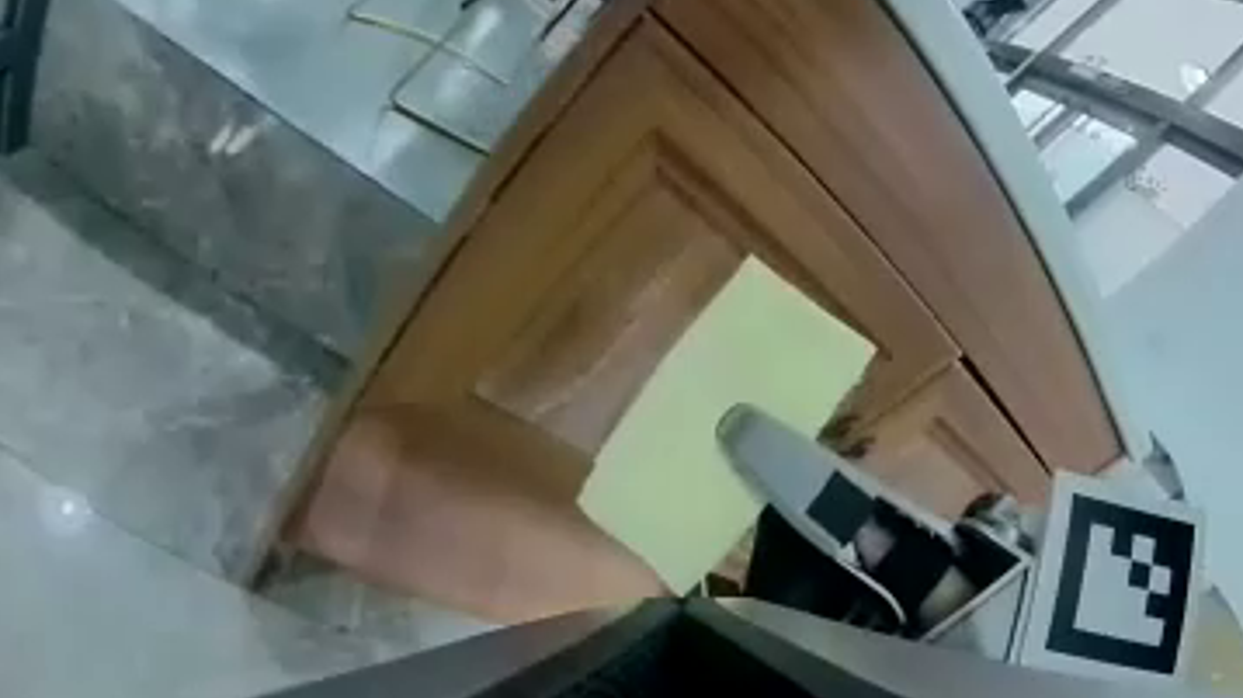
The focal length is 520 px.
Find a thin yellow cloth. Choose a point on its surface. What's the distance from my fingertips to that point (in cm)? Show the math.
Where the fingertips would meet: pixel (705, 590), depth ≈ 11.0 cm
Thin yellow cloth: pixel (762, 345), depth ≈ 22.2 cm
Ahead = object depth − fingertip depth = 22.2 − 11.0 = 11.2 cm
Right of the fingertips ≈ 3.2 cm
Down from the fingertips ≈ -5.5 cm
Straight-line distance = √(ahead² + right² + down²) = √(11.2² + 3.2² + (-5.5)²) = 12.9 cm
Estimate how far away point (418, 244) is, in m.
0.644
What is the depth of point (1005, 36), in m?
4.302
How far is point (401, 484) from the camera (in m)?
0.555
